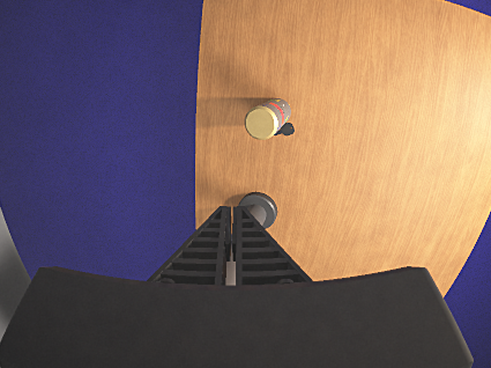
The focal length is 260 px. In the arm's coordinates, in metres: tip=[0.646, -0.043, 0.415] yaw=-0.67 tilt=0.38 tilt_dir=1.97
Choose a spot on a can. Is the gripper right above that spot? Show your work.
Can: at (267, 118)
Where the gripper would land: (310, 107)
Error right in the picture ≈ -0.052 m
Error up in the picture ≈ -0.003 m
Picture right, in the arm's axes = (cos(yaw), sin(yaw)) = (cos(-0.67), sin(-0.67)) = (0.784, -0.621)
Picture up, in the arm's axes = (-sin(yaw), cos(yaw)) = (0.621, 0.784)
Move = error right × picture right + error up × picture up = -0.052 × (0.784, -0.621) + (-0.003) × (0.621, 0.784) = (-0.043, 0.030) m
Target = tip + move = (0.646, -0.043) + (-0.043, 0.030) = (0.603, -0.013) m
Length of the move = √((-0.043)² + 0.030²) = 0.052 m
Lined up (within 0.02 m)? 0.052 ≥ 0.02, so no
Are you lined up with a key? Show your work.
Key: at (285, 130)
Where the gripper would land: (310, 107)
Error right in the picture ≈ -0.046 m
Error up in the picture ≈ -0.048 m
Picture right, in the arm's axes = (cos(yaw), sin(yaw)) = (cos(-0.67), sin(-0.67)) = (0.784, -0.621)
Picture up, in the arm's axes = (-sin(yaw), cos(yaw)) = (0.621, 0.784)
Move = error right × picture right + error up × picture up = -0.046 × (0.784, -0.621) + (-0.048) × (0.621, 0.784) = (-0.066, -0.009) m
Target = tip + move = (0.646, -0.043) + (-0.066, -0.009) = (0.580, -0.052) m
Length of the move = √((-0.066)² + (-0.009)²) = 0.067 m
Lined up (within 0.02 m)? 0.067 ≥ 0.02, so no
